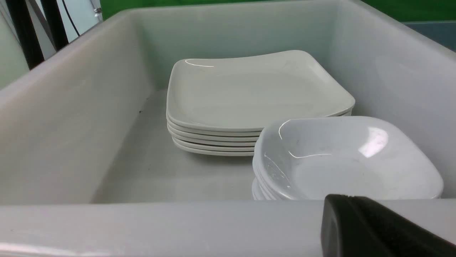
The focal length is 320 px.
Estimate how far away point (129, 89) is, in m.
0.491
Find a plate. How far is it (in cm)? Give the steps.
Position in the image: (235, 94)
Endpoints: (167, 99), (340, 85)
Size in the image = sqrt((340 - 167)^2 + (99 - 85)^2) = 174 px
Real size: about 23.1 cm
Distance = focal length * real size / size in the image = 320 * 23.1 / 174 = 42.5 cm
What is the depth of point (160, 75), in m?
0.597
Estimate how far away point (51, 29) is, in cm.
96.3
